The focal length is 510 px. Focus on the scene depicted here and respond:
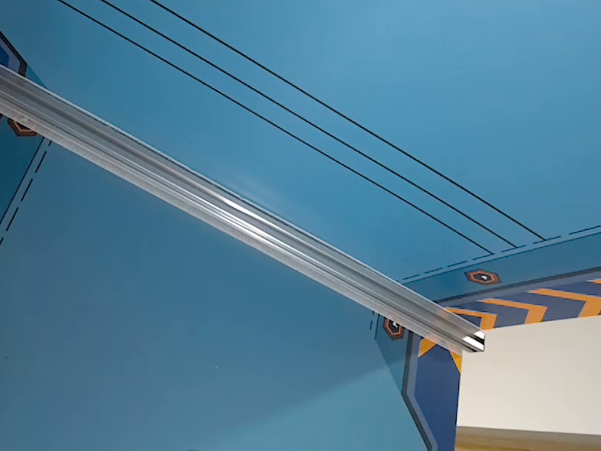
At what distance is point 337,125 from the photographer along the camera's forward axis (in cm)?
61.5

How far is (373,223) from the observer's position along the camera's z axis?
78.4cm

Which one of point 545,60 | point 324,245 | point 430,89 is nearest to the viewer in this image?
point 545,60

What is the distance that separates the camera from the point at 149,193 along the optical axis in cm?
75.1

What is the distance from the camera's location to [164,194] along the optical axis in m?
0.754

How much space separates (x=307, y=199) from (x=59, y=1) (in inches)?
16.51

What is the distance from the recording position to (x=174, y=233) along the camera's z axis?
75.7 cm

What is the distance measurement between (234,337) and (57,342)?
0.848 feet

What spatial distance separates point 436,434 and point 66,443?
0.600 m

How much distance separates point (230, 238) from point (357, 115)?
1.015 feet

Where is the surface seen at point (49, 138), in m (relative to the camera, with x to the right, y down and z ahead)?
(-0.367, -0.117, 0.681)

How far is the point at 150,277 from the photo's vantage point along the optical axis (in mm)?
718

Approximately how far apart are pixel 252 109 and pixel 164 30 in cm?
14.1

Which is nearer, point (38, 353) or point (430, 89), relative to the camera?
point (430, 89)

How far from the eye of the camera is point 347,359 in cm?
87.4

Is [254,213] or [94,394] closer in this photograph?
[94,394]

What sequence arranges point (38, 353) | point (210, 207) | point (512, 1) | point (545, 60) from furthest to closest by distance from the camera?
1. point (210, 207)
2. point (38, 353)
3. point (545, 60)
4. point (512, 1)

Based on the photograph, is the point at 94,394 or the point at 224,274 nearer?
the point at 94,394

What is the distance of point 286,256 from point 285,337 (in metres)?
0.118

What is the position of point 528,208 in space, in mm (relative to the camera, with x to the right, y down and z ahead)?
(251, -22, 675)

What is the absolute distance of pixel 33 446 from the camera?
58.1 centimetres

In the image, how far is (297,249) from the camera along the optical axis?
84.8cm

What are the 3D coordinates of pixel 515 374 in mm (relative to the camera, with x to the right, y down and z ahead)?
(595, 403, 1735)
